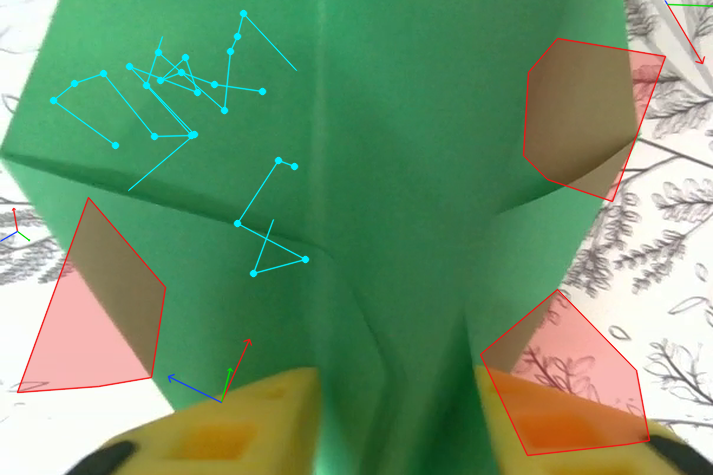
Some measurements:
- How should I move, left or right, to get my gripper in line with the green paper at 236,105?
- Should be left.
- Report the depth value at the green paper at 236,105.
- The camera is 80mm from the green paper at 236,105.
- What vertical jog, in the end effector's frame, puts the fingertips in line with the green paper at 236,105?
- Approximately 54mm up.
